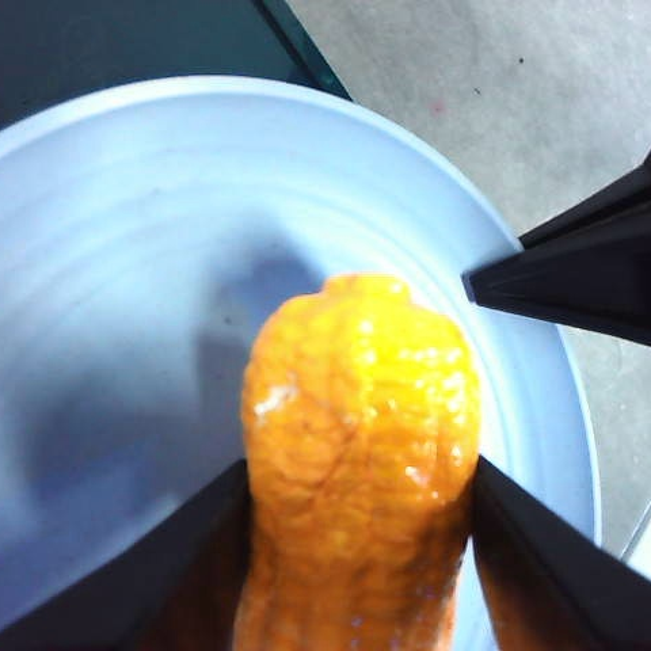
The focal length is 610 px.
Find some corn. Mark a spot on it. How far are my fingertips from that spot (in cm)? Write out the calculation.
Where the fingertips would meet: pixel (366, 474), depth ≈ 12.3 cm
Corn: pixel (358, 449), depth ≈ 9.5 cm
Forward = object depth - fingertip depth = 9.5 - 12.3 = -2.8 cm
Right of the fingertips ≈ -0.1 cm
Down from the fingertips ≈ -1.1 cm
Straight-line distance = sqrt(forward^2 + right^2 + down^2) = sqrt((-2.8)^2 + (-0.1)^2 + (-1.1)^2) = 3.0 cm
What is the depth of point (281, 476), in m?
0.10
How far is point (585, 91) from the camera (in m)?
0.43
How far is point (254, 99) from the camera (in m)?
0.14
